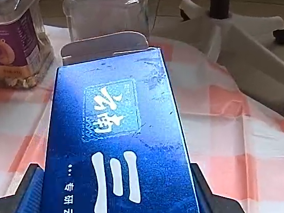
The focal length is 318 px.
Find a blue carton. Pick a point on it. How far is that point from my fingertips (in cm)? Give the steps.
Where the fingertips would meet: pixel (118, 181), depth ≈ 12.9 cm
Blue carton: pixel (115, 159), depth ≈ 11.5 cm
Forward = object depth − fingertip depth = 11.5 − 12.9 = -1.4 cm
Right of the fingertips ≈ -0.1 cm
Down from the fingertips ≈ -1.3 cm
Total distance = √(forward² + right² + down²) = √((-1.4)² + (-0.1)² + (-1.3)²) = 1.9 cm
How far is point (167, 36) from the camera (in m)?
0.83
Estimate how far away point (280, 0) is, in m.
1.14
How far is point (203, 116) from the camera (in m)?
0.38
